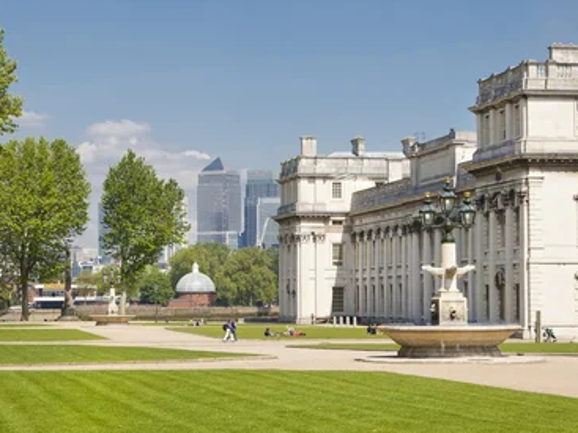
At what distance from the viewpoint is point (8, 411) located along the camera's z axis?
24.6 meters

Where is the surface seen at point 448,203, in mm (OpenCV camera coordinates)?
(6426, -509, 49962)

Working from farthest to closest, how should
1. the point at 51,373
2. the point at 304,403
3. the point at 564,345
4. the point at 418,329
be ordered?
the point at 564,345
the point at 418,329
the point at 51,373
the point at 304,403

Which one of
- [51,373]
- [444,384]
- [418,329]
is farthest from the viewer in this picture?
[418,329]

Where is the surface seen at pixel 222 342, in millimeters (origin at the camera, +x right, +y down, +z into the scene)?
(-3734, 7118, 70000)

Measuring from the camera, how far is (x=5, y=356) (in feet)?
160

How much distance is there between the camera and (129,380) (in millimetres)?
34066

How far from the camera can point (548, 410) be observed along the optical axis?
962 inches

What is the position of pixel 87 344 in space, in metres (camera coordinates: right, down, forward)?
(-10.58, 6.70, 65.19)

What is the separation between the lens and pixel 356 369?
131ft

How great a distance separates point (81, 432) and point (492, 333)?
1043 inches

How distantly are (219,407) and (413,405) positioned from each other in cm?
398

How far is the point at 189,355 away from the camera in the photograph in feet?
167

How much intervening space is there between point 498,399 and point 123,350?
30105 millimetres

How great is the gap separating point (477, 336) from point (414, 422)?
23.8 metres

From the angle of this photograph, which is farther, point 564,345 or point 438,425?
point 564,345

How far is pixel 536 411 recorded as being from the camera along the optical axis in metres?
24.0

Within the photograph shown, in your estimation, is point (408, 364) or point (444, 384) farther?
point (408, 364)

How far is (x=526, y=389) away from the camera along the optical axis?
3083cm

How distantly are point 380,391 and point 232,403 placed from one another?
190 inches

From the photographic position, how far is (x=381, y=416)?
23.0 meters

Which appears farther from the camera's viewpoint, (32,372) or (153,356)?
(153,356)

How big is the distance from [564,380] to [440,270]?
13.7 meters
